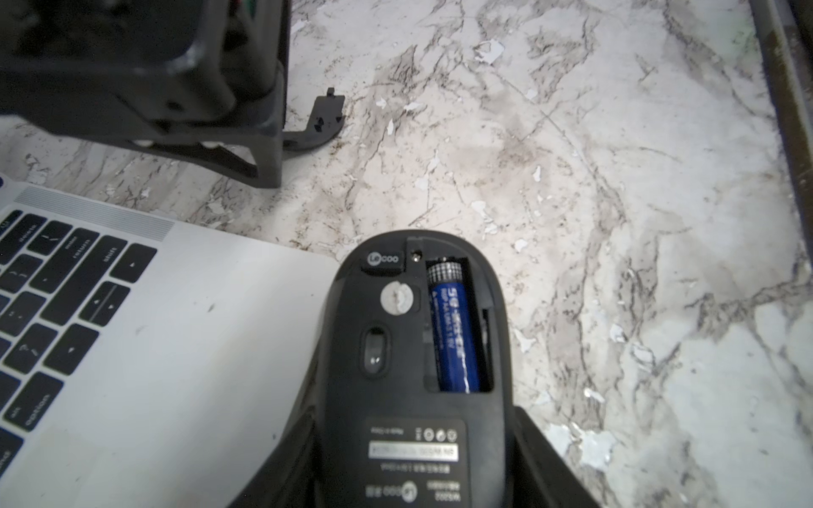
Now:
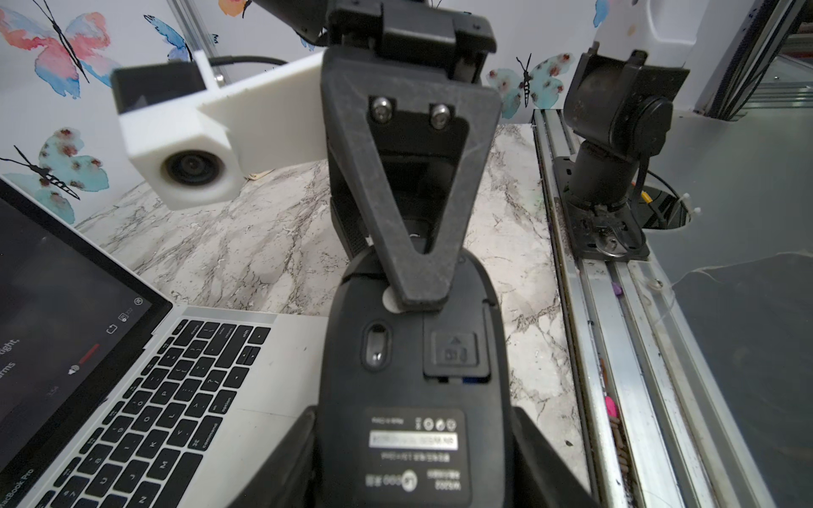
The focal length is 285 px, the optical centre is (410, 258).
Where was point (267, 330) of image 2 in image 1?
[150, 254]
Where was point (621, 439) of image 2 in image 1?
out of view
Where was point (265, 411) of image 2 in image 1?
[104, 444]
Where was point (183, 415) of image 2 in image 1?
out of view
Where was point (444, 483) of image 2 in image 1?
moved
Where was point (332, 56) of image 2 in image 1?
moved
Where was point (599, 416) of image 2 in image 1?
out of view
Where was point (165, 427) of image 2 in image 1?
out of view
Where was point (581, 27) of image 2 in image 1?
out of view
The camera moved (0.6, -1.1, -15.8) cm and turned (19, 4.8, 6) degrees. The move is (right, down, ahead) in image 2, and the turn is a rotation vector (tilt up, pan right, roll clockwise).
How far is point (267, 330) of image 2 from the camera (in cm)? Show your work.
Match in image 1: (150, 254)
Lens distortion: small
Corrected for the turn = (150, 254) rotated by (-19, -4.8, -6) degrees = (87, 390)
Shift in x = 87 - 267 = -180 px
Pixels from centre = 87 - 410 = -323 px
Depth = (focal length * move right - pixels from centre * move ahead) / shift = (285 * 0.6 - (-323) * (-15.8)) / (-180) = (171 - 5103.4) / (-180) = -4932.4 / (-180) = 27.4 cm
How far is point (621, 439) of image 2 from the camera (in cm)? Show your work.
Match in image 1: out of view, so can't triangulate
Depth: about 20.1 cm
